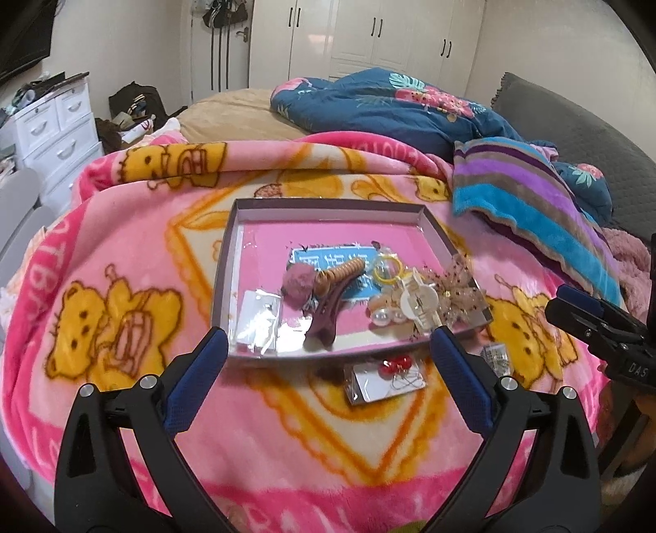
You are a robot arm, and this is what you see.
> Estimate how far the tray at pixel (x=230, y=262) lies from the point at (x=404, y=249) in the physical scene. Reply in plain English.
Measured in 3D, the distance from the point at (x=404, y=249) to the tray at pixel (x=230, y=262) is 24.6 centimetres.
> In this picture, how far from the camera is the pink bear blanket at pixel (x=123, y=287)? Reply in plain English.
Measured from the camera, the pink bear blanket at pixel (x=123, y=287) is 24.5 centimetres away.
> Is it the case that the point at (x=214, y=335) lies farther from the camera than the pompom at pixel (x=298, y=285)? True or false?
False
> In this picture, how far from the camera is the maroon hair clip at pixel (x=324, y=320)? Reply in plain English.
From the look of it, the maroon hair clip at pixel (x=324, y=320) is 23.8 centimetres from the camera.
